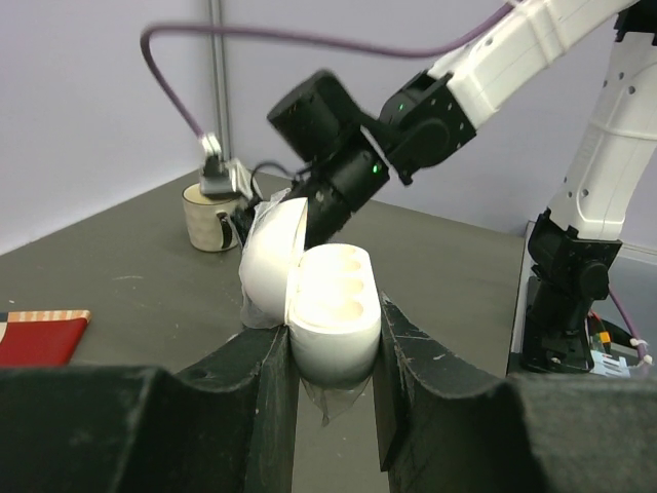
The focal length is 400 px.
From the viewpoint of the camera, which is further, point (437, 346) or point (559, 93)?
point (559, 93)

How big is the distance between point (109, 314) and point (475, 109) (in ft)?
1.563

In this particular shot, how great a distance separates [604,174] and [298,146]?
30.5cm

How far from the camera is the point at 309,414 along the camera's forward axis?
396mm

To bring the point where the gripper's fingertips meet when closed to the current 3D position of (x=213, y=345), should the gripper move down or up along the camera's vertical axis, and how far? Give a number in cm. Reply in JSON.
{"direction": "down", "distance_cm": 9.5}

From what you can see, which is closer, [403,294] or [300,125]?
[300,125]

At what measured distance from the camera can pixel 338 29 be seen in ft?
2.545

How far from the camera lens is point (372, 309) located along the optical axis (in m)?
0.104

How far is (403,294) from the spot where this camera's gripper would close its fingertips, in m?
0.435

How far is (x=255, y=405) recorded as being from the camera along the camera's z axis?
6.3 cm

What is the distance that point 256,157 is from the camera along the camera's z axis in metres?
1.008

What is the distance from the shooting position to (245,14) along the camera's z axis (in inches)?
33.32

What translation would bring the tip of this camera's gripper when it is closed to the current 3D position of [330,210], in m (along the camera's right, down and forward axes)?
(-0.004, -0.052, 0.209)

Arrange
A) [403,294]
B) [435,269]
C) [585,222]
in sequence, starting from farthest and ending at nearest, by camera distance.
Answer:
[435,269]
[403,294]
[585,222]

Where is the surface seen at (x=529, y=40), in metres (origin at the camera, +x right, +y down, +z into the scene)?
(0.157, -0.166, 0.319)

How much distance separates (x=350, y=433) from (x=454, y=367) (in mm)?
338

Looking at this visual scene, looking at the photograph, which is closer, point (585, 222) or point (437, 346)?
point (437, 346)

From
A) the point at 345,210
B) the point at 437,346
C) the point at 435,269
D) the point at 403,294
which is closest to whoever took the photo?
the point at 437,346

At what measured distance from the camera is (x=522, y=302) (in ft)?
1.864

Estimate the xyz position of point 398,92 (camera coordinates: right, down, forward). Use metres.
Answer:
(0.060, -0.142, 0.369)

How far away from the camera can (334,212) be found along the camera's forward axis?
360mm

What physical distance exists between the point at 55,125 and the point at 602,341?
34.18 inches

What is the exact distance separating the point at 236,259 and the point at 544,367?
1.446 feet

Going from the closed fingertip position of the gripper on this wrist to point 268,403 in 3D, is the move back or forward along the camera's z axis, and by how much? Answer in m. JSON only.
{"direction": "back", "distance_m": 0.076}

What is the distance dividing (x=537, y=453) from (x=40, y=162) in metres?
0.791

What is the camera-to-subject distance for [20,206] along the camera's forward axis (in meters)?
0.625

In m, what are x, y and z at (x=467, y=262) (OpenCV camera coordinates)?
(0.219, 0.025, 0.655)
